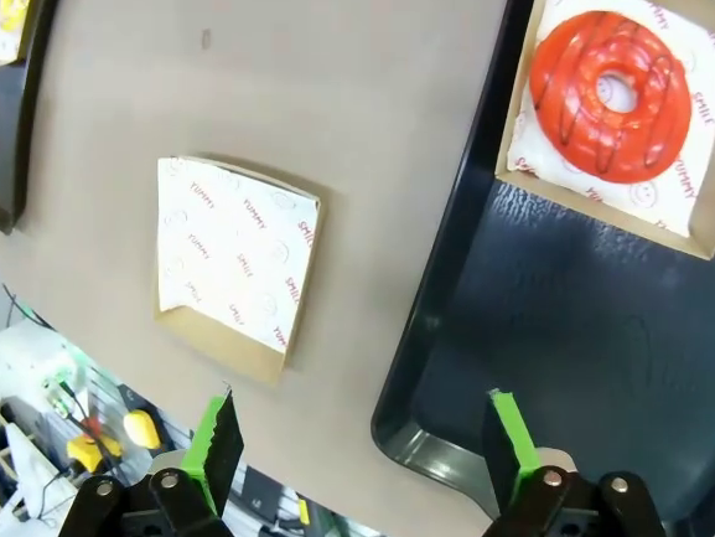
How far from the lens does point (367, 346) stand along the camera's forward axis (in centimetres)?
32.0

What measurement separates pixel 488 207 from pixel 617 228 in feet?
0.266

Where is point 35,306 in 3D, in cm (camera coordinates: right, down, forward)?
(-42.5, 4.8, 48.6)

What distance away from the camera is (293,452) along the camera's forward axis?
14.49 inches

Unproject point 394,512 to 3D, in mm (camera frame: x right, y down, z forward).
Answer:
(32, 208, 345)

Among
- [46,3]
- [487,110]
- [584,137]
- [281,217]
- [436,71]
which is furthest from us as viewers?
[46,3]

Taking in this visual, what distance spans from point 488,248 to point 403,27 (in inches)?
5.98

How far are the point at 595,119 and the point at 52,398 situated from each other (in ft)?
2.879

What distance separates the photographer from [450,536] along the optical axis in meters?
0.331

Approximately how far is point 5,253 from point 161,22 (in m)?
0.413

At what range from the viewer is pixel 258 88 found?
12.08 inches

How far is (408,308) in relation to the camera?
0.302 meters

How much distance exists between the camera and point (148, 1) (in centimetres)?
32.7

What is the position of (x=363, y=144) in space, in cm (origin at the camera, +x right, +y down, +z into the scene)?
(0.4, -8.2, 28.9)

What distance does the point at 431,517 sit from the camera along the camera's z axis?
1.091 feet

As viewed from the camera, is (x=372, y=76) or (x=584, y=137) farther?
(x=372, y=76)

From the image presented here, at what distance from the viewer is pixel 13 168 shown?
0.413 metres

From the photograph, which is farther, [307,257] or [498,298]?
[307,257]

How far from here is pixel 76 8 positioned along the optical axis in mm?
361

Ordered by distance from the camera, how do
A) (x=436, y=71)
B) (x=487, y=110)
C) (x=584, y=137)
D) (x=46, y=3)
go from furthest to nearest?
(x=46, y=3)
(x=436, y=71)
(x=487, y=110)
(x=584, y=137)

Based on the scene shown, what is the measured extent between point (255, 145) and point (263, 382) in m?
0.191

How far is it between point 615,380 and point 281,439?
0.272 metres

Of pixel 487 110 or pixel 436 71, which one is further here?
pixel 436 71
